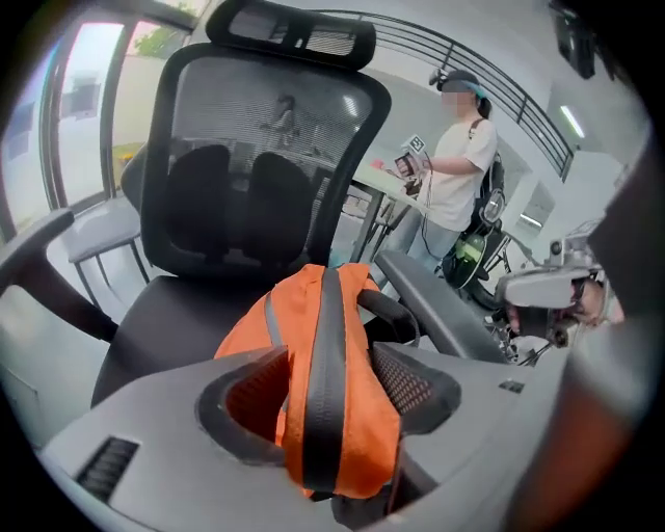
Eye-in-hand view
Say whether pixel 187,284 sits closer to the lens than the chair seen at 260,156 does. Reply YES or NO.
NO
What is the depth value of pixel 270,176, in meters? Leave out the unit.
0.270
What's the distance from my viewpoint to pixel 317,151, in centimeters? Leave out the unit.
27.7
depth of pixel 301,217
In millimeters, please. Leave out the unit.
320
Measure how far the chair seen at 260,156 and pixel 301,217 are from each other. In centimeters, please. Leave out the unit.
14.8
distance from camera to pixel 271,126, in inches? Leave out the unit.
9.1
